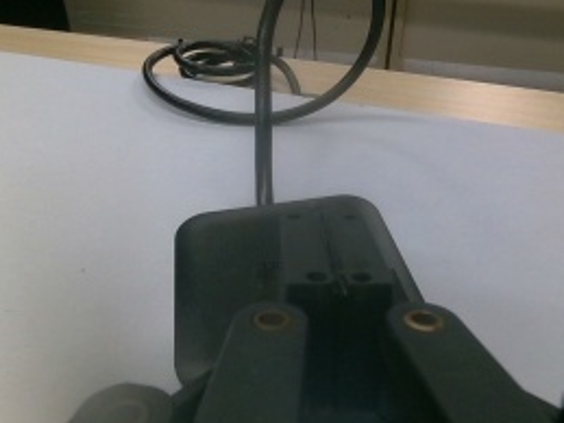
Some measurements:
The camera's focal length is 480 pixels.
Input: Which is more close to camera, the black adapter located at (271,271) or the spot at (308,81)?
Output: The black adapter located at (271,271).
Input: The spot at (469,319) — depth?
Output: ~0.18 m.
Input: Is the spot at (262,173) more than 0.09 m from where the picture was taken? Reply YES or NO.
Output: YES.
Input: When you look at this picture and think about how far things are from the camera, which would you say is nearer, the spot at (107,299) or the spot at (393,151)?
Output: The spot at (107,299).
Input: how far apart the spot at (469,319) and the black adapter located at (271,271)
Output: ~0.12 m.
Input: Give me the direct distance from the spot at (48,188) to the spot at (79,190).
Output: ~0.02 m.
